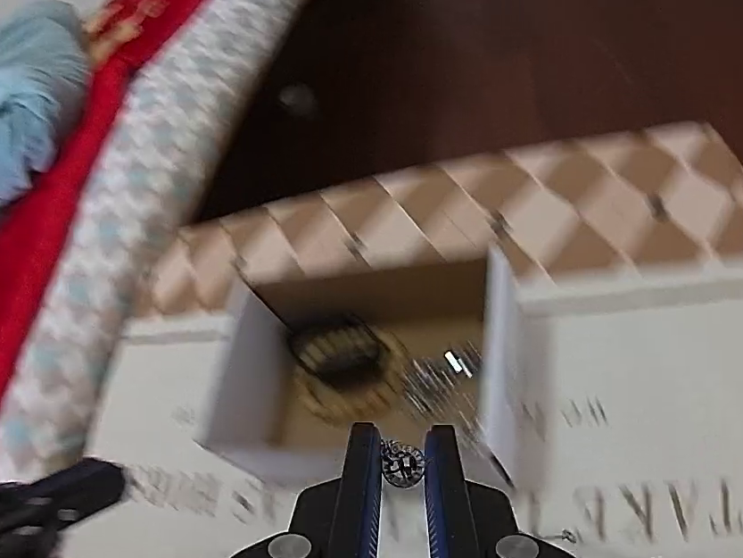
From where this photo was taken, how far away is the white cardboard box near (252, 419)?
It's about 362 mm away.
